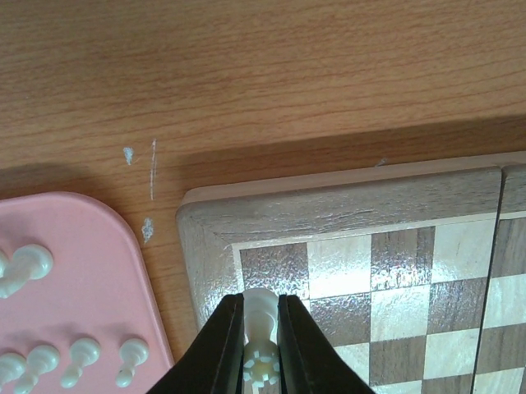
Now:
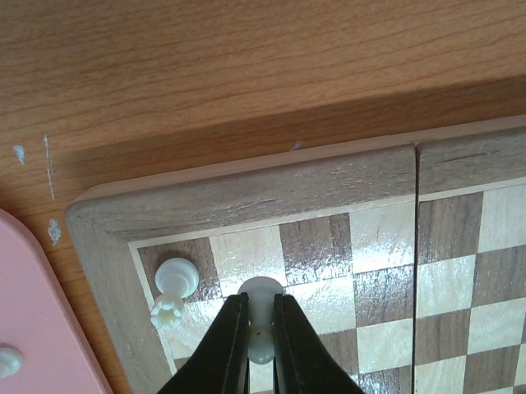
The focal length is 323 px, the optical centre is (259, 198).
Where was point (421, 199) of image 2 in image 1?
[501, 217]
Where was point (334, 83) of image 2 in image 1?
[422, 106]
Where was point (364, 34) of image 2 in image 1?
[455, 64]
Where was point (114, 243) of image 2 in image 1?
[219, 244]
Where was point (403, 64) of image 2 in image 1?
[486, 93]
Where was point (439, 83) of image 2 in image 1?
[516, 111]
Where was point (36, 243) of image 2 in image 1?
[136, 240]
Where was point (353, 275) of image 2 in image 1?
[431, 284]
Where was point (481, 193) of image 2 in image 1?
out of view
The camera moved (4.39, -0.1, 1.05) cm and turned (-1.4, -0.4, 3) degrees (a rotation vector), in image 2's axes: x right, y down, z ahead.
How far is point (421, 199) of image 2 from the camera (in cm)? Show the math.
Same point in image 1: (501, 217)
Lens distortion: small
With the camera's turn undone = (501, 217) rotated by (1.4, 0.4, -3) degrees = (505, 196)
Parallax in x = 505 - 421 = 84 px
Pixels from centre = 505 - 259 = 246 px
Depth = (focal length * move right - pixels from centre * move ahead) / parallax = (323 * 4.39 - 246 * 1.05) / 84 = (1417.97 - 258.3) / 84 = 1159.67 / 84 = 13.8 cm
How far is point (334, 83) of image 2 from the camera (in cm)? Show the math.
Same point in image 1: (422, 106)
Lens distortion: small
With the camera's turn undone = (422, 106) rotated by (1.4, 0.4, -3) degrees = (421, 88)
Parallax in x = 421 - 334 = 87 px
Pixels from centre = 421 - 259 = 162 px
Depth = (focal length * move right - pixels from centre * move ahead) / parallax = (323 * 4.39 - 162 * 1.05) / 87 = (1417.97 - 170.1) / 87 = 1247.87 / 87 = 14.3 cm
